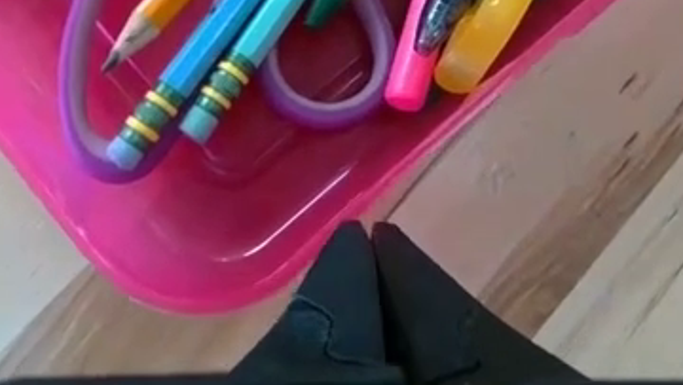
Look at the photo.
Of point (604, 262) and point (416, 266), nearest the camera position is point (416, 266).
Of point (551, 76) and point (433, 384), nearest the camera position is point (433, 384).
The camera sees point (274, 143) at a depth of 14.8 cm.
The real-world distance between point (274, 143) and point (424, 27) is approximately 4.5 cm.
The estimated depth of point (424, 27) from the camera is 13.4 cm.
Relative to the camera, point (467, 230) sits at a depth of 15.3 cm.
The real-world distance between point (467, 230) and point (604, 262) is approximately 3.5 cm.
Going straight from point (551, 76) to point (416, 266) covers 9.2 cm.
